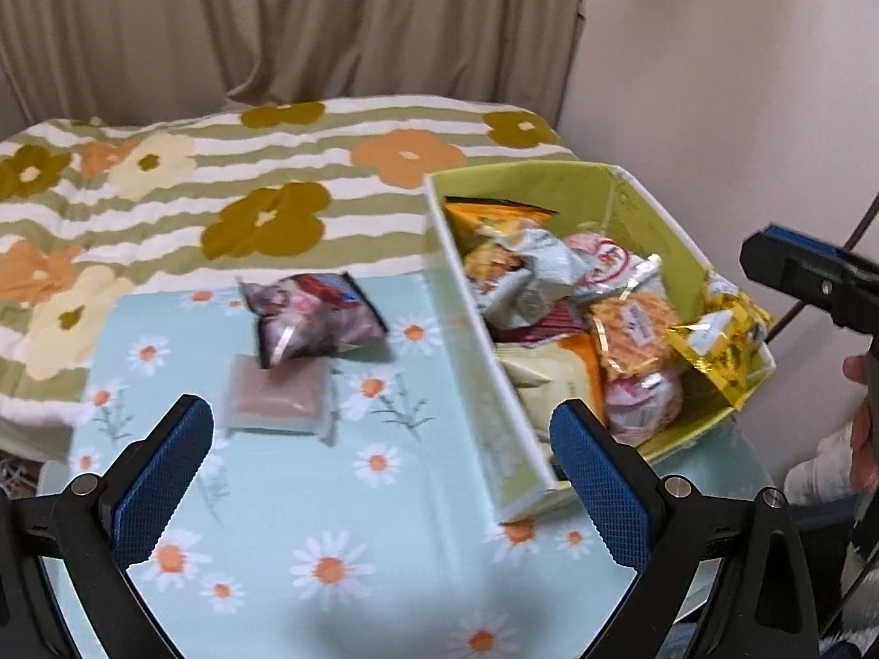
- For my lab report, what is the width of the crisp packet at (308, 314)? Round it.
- 10 centimetres
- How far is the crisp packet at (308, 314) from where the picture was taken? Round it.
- 33 centimetres
